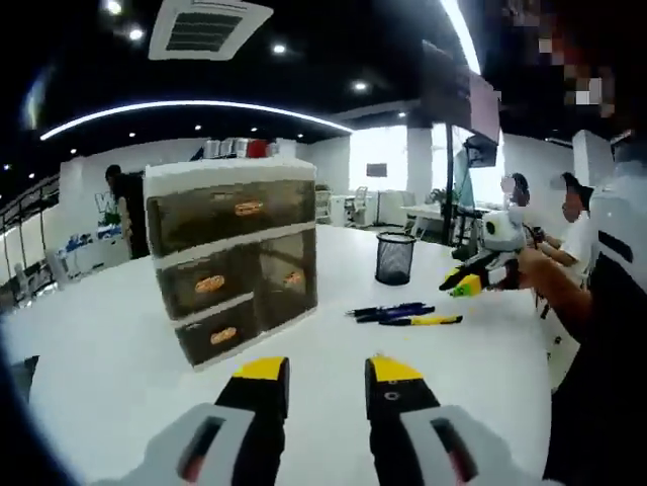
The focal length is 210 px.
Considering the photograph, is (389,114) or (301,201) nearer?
(301,201)

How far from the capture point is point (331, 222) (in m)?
4.079

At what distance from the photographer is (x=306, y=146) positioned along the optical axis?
19.263 ft

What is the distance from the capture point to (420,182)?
170.21 inches

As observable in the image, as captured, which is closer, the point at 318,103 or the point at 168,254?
the point at 168,254

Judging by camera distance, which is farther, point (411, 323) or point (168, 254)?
point (411, 323)

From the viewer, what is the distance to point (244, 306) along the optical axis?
0.248 m

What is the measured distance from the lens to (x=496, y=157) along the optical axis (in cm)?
111.9

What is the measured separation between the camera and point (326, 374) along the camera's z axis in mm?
222

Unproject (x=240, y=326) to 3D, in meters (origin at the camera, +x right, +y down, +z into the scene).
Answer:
(-0.113, 0.088, 0.248)

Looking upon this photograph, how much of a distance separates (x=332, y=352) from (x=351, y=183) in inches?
220.94

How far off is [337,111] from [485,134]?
13.929ft

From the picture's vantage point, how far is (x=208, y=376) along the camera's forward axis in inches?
7.96

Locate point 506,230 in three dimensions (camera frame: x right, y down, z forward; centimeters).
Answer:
(28.1, -4.3, 24.6)

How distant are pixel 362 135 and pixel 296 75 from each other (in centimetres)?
278.2

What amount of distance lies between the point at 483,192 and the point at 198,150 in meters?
6.406

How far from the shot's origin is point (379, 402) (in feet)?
0.218

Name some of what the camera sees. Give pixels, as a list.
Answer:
- black mesh pen cup (395,257)
